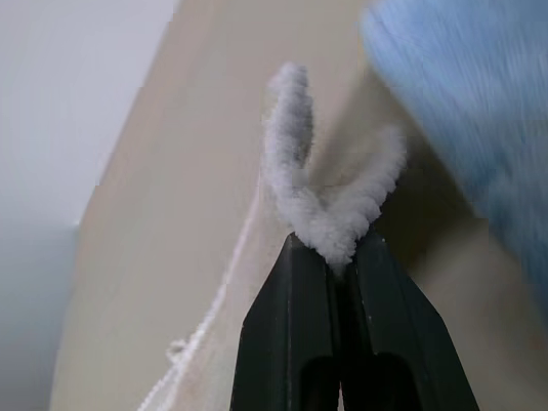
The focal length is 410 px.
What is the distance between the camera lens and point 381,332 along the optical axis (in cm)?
6.1

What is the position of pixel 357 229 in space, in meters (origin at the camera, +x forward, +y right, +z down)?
(0.076, 0.016, 0.004)

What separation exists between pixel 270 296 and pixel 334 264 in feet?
0.041

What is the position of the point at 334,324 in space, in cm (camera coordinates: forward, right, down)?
(6.4, 1.0, 1.9)

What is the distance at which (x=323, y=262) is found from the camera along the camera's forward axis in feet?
0.231

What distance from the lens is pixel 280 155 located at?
9.2 cm

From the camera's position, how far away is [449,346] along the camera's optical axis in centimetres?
6.2

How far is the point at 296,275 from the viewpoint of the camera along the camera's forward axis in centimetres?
6.8

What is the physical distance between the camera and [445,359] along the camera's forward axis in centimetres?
6.0

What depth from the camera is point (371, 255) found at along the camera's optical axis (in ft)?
0.234

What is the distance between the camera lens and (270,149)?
0.095 m

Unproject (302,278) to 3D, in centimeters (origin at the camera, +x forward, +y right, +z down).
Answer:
(6.7, 0.5, 1.2)

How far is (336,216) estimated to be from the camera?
0.257ft
